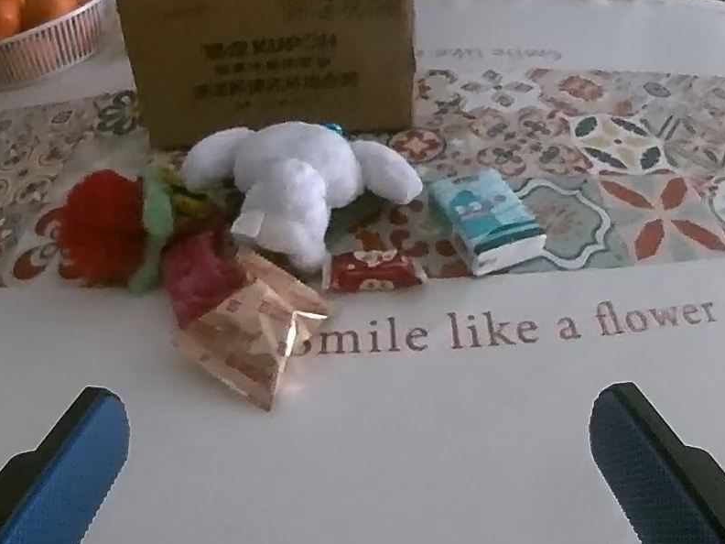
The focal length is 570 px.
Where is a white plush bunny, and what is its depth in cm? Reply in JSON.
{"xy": [295, 172], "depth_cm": 31.9}
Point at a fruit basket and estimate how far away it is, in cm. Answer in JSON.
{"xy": [26, 57], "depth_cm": 60.3}
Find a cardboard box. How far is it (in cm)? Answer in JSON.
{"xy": [254, 32], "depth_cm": 40.8}
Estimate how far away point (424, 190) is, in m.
0.422
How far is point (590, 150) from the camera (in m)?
0.451
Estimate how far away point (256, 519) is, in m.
0.242
